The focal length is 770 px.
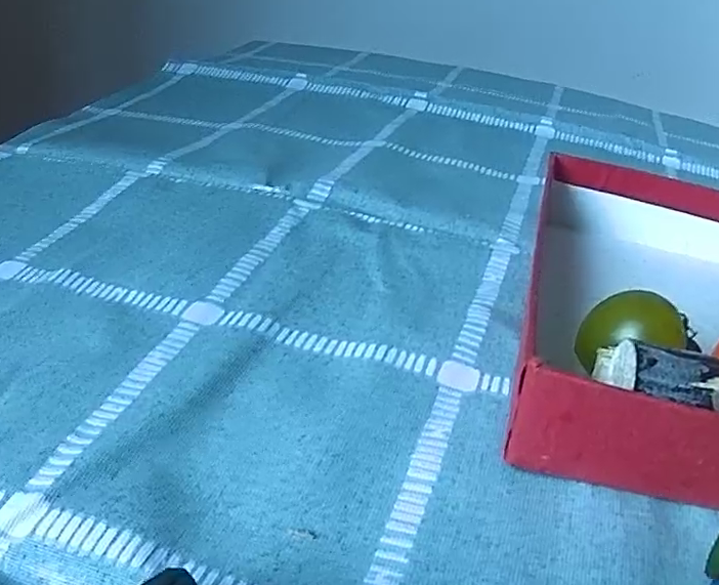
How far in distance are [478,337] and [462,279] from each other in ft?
0.145

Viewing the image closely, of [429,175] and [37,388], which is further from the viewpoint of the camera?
[429,175]

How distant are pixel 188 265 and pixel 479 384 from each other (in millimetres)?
123

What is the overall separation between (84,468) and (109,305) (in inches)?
3.34

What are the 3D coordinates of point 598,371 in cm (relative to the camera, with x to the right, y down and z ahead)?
(7.0, 2.2, 21.5)

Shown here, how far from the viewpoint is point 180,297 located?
268 mm

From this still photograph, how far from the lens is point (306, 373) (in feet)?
0.775

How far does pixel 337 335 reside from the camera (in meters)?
0.257

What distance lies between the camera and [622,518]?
0.186 meters

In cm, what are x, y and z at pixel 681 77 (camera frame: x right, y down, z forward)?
(37.4, -26.7, 83.2)

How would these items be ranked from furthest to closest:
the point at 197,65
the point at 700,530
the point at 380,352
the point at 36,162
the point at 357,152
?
1. the point at 197,65
2. the point at 357,152
3. the point at 36,162
4. the point at 380,352
5. the point at 700,530

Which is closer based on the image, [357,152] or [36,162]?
[36,162]

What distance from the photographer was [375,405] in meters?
0.224

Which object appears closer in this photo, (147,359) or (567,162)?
(147,359)

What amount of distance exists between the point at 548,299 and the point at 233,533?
0.157 metres

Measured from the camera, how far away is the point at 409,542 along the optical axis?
0.580 feet

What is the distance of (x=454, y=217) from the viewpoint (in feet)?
1.154

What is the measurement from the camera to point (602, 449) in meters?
0.188

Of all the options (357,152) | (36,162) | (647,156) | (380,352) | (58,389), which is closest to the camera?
(58,389)

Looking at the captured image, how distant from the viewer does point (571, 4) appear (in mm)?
804

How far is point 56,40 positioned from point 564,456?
0.844 metres

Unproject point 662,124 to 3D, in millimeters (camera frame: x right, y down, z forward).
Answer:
(250, -148, 600)

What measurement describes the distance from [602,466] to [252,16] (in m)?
0.757
